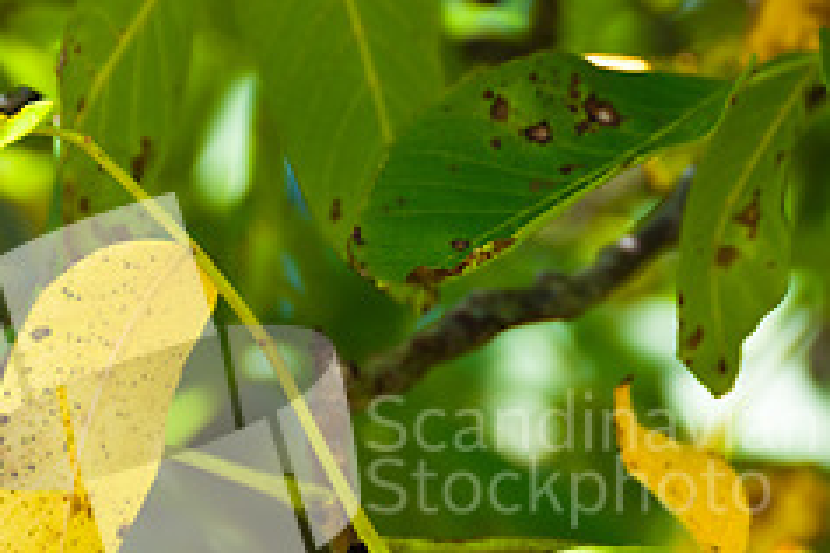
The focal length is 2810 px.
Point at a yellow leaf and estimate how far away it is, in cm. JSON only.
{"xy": [85, 425], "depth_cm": 45.3}
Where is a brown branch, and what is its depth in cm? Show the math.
Pixel: (520, 306)
Endpoints: (351, 393), (681, 225)
Size in pixels = √((681 − 351)² + (393 − 225)²) = 370 px
Real size ≈ 8.0 cm
Depth = focal length × real size / size in pixels = 2810 × 8.0 / 370 = 60.8 cm
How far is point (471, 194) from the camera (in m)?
0.475
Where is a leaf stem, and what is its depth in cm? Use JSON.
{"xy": [253, 330], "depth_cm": 45.6}
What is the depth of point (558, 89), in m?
0.495
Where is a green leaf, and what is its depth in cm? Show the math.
Pixel: (516, 159)
Endpoints: (351, 243), (716, 82)
Size in pixels = √((716 − 351)² + (243 − 82)²) = 399 px
Real size ≈ 6.9 cm
Depth = focal length × real size / size in pixels = 2810 × 6.9 / 399 = 48.6 cm
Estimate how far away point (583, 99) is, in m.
0.493
